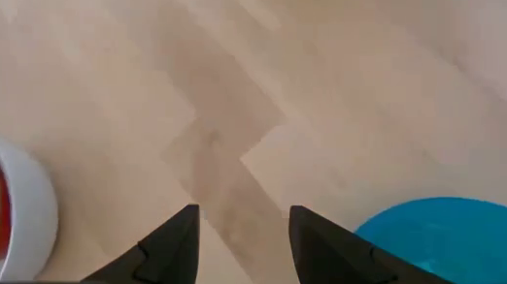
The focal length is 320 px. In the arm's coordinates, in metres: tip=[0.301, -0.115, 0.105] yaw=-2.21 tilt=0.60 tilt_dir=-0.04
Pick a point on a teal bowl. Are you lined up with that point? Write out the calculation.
Teal bowl: at (448, 239)
Spot straight below the gripper: (293, 213)
Offset right in the image: about 0.085 m
Offset up in the image: about -0.014 m
Image right, in the arm's axes = (cos(yaw), sin(yaw)) = (cos(-2.21), sin(-2.21)) = (-0.597, -0.803)
Image up, in the arm's axes = (-sin(yaw), cos(yaw)) = (0.803, -0.597)
Move = offset right * image right + offset up * image up = 0.085 * (-0.597, -0.803) + (-0.014) * (0.803, -0.597) = (-0.062, -0.060) m
New position = tip + move = (0.301, -0.115) + (-0.062, -0.060) = (0.239, -0.175) m
Distance to move = sqrt((-0.062)^2 + (-0.060)^2) = 0.086 m
Lined up (within 0.02 m)? 0.086 >= 0.02, so no
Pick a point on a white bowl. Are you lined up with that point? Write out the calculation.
White bowl: at (30, 221)
Spot straight below the gripper: (293, 213)
Offset right in the image: about -0.184 m
Offset up in the image: about -0.007 m
Image right, in the arm's axes = (cos(yaw), sin(yaw)) = (cos(-2.21), sin(-2.21)) = (-0.597, -0.803)
Image up, in the arm's axes = (-sin(yaw), cos(yaw)) = (0.803, -0.597)
Move = offset right * image right + offset up * image up = -0.184 * (-0.597, -0.803) + (-0.007) * (0.803, -0.597) = (0.104, 0.152) m
New position = tip + move = (0.301, -0.115) + (0.104, 0.152) = (0.405, 0.037) m
Distance to move = sqrt(0.104^2 + 0.152^2) = 0.184 m
Lined up (within 0.02 m)? 0.184 >= 0.02, so no
